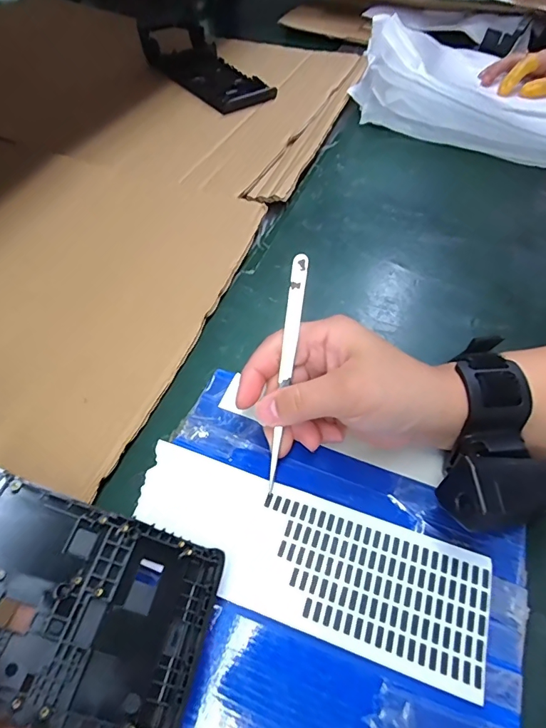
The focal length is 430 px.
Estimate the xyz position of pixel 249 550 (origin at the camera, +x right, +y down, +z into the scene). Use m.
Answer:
(-0.013, 0.098, 0.228)

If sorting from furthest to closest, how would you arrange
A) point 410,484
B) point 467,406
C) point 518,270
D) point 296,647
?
point 518,270 > point 410,484 > point 467,406 > point 296,647

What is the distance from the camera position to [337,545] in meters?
0.23

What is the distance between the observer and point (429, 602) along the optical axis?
0.22m

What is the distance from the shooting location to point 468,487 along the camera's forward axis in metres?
0.21

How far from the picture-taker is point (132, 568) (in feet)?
0.61

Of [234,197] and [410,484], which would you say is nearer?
[410,484]

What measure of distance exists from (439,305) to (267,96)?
1.165ft

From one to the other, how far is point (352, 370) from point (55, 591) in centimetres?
16.0

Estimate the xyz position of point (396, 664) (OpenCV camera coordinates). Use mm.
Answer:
(58, 140, 202)

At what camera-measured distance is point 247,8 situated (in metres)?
1.26

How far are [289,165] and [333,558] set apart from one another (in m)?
0.37

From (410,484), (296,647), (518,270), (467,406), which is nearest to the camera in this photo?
(296,647)

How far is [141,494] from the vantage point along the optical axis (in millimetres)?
242

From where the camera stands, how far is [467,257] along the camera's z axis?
40.0 cm

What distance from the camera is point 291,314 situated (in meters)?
0.24

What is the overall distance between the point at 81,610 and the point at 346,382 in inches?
5.85

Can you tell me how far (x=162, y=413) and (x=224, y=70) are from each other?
0.52 metres

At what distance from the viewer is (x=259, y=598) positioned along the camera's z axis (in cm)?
21.4

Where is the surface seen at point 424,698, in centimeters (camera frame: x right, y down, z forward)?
(6.9, 15.2, 19.6)

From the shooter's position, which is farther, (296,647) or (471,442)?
(471,442)

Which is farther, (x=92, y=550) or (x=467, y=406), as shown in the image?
(x=467, y=406)
